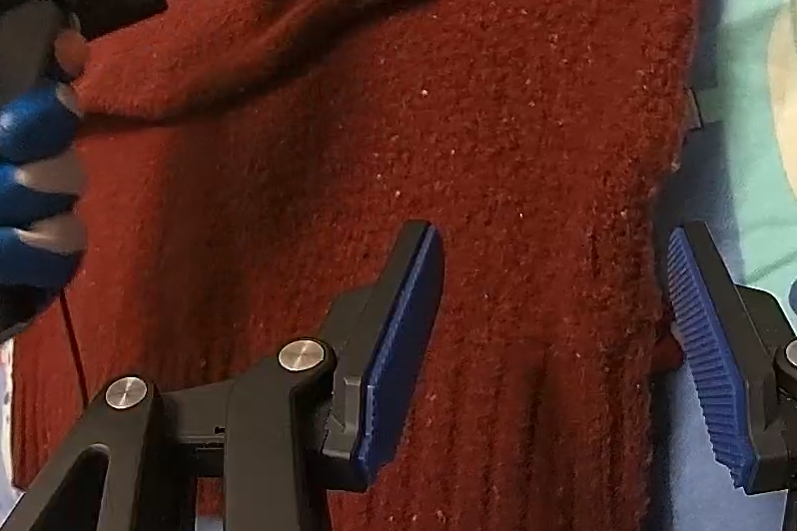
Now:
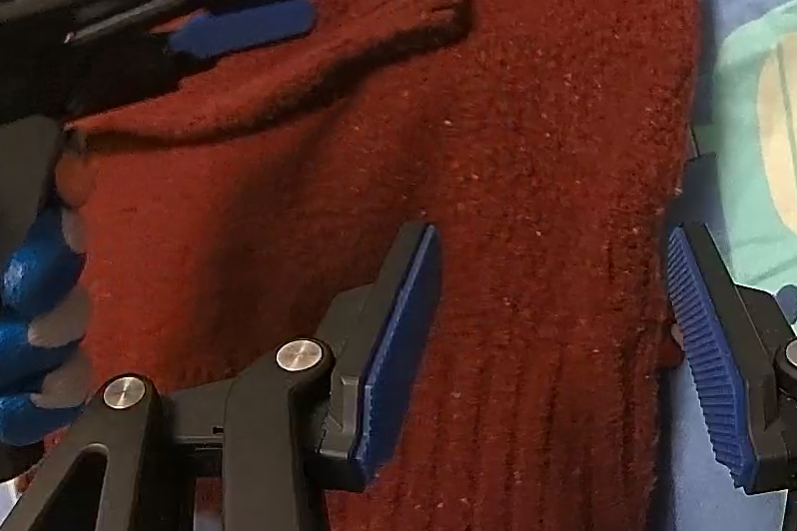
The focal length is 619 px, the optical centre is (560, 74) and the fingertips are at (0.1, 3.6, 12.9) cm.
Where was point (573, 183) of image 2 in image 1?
[560, 158]
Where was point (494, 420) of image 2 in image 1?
[471, 428]
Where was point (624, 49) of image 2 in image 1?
[615, 5]
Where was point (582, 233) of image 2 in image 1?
[568, 215]
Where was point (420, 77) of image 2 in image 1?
[396, 42]
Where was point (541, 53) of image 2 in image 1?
[525, 12]
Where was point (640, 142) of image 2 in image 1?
[631, 110]
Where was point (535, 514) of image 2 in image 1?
out of view
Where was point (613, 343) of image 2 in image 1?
[598, 348]
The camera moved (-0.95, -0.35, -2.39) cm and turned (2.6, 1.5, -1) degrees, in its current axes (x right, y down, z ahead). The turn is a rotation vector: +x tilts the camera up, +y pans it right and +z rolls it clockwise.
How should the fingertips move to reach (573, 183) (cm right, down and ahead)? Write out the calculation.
Same point in image 1: (560, 158)
Lens distortion: small
Without the rotation = (560, 158) rotated by (-2.6, -1.5, 1) degrees = (542, 187)
Parallax in x = 542 - 573 = -31 px
Pixels from centre = 542 - 560 = -18 px
Depth = (focal length × move right - pixels from centre × move ahead) / parallax = (619 × (-0.95) - (-18) × (-2.39)) / (-31) = (-588.05 - 43.02) / (-31) = -631.07 / (-31) = 20.4 cm
Right of the camera = (x - centre x) × depth / focal length = (573 - 560) × 20.4 / 619 = 0.4 cm
Down from the camera = (y - centre y) × depth / focal length = (183 - 74) × 20.4 / 619 = 3.6 cm
From the fingertips = (right, down, depth) - fingertips = (0.4, 3.6, 20.4) - (0.1, 3.6, 12.9) = (0.3, 0.0, 7.5) cm
Would closing now pinch that exact spot? no
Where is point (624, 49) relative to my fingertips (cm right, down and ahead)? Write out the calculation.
Same point in image 1: (615, 5)
Lens distortion: small
Without the rotation = (615, 5) rotated by (-2.6, -1.5, 1) degrees = (599, 34)
Parallax in x = 599 - 624 = -25 px
Pixels from centre = 599 - 560 = 39 px
Depth = (focal length × move right - pixels from centre × move ahead) / parallax = (619 × (-0.95) - 39 × (-2.39)) / (-25) = (-588.05 - (-93.21)) / (-25) = -494.84 / (-25) = 19.8 cm
Right of the camera = (x - centre x) × depth / focal length = (624 - 560) × 19.8 / 619 = 2.0 cm
Down from the camera = (y - centre y) × depth / focal length = (49 - 74) × 19.8 / 619 = -0.8 cm
From the fingertips = (right, down, depth) - fingertips = (2.0, -0.8, 19.8) - (0.1, 3.6, 12.9) = (1.9, -4.4, 6.9) cm
Would closing now pinch that exact spot? no
